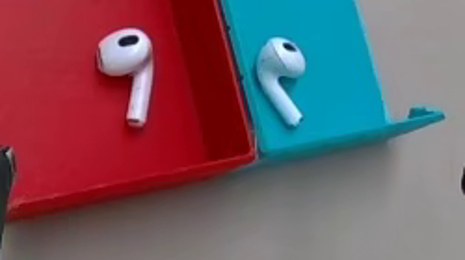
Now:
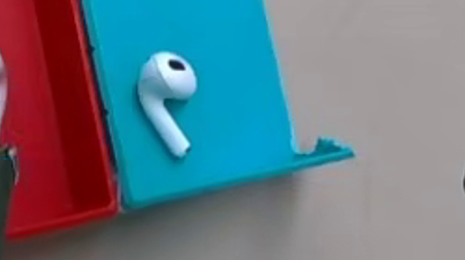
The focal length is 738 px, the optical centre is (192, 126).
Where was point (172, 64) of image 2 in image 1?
[285, 46]
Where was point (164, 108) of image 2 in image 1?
[279, 84]
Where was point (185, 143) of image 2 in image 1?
[297, 114]
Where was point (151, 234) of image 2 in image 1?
[274, 191]
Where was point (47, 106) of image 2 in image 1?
[185, 83]
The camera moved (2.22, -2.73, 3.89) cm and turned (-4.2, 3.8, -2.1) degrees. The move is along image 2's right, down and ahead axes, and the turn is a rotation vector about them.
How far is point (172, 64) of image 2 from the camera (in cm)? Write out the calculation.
In image 1: (285, 46)
Lens distortion: small
With the camera's turn undone = (285, 46) rotated by (4.2, -3.8, 2.1) degrees = (240, -6)
Parallax in y = -6 - 64 = -70 px
Pixels from centre = -6 - 126 = -132 px
Depth = (focal length · move down - pixels from centre · move ahead) / parallax = (738 · (-2.73) - (-132) · 3.89) / (-70) = (-2014.74 - (-513.48)) / (-70) = -1501.26 / (-70) = 21.4 cm
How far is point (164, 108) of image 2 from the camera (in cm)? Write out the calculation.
In image 1: (279, 84)
Lens distortion: small
With the camera's turn undone = (279, 84) rotated by (4.2, -3.8, 2.1) degrees = (233, 32)
Parallax in y = 32 - 108 = -76 px
Pixels from centre = 32 - 126 = -94 px
Depth = (focal length · move down - pixels from centre · move ahead) / parallax = (738 · (-2.73) - (-94) · 3.89) / (-76) = (-2014.74 - (-365.66)) / (-76) = -1649.08 / (-76) = 21.7 cm
